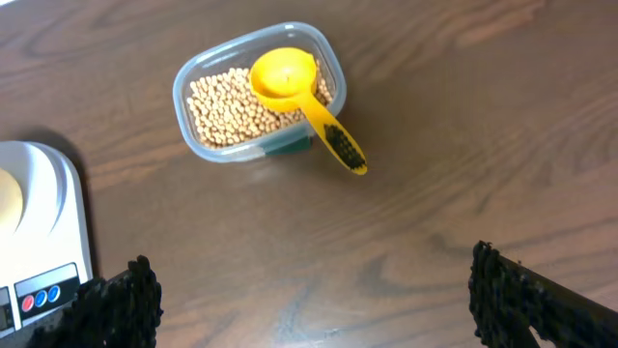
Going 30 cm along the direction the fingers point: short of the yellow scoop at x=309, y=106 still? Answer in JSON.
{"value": false}
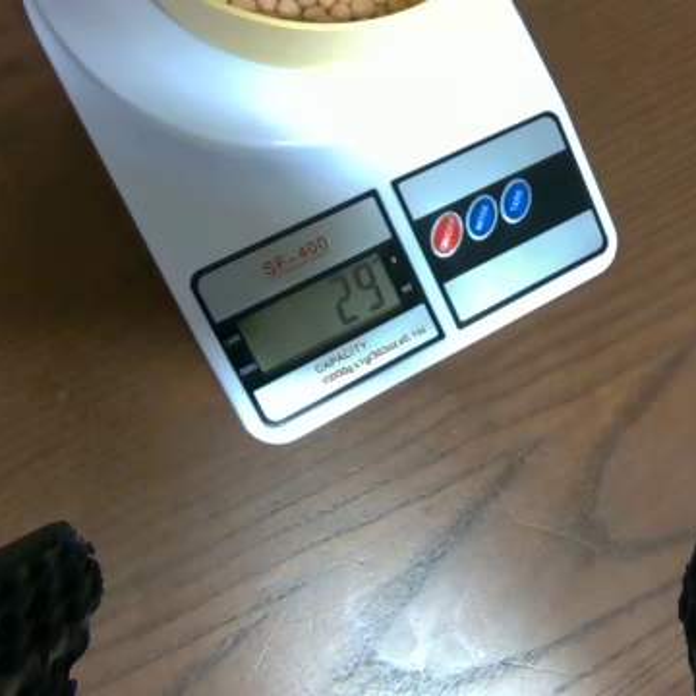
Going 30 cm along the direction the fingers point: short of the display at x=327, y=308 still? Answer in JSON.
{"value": false}
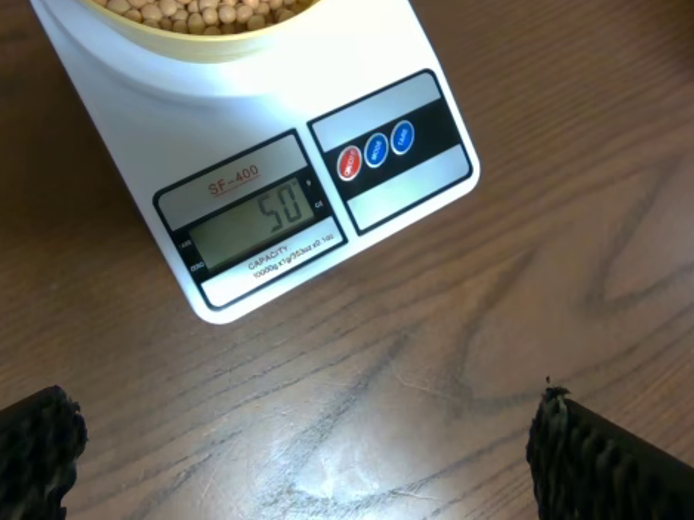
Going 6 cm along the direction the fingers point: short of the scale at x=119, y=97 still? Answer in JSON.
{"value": true}
